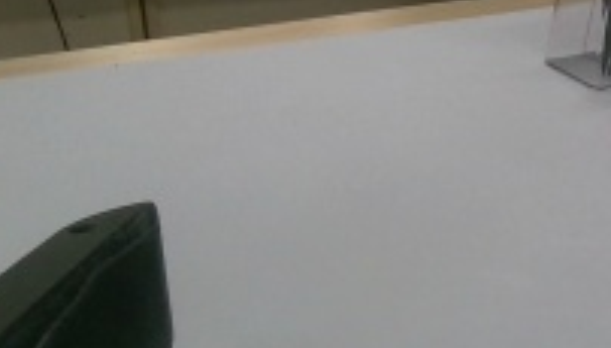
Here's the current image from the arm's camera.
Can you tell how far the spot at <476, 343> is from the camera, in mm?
238mm

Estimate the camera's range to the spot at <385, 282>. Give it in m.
0.268m

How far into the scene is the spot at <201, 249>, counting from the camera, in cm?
29.0cm

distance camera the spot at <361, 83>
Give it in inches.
17.3in

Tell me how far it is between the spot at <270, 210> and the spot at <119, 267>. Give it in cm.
23.4cm

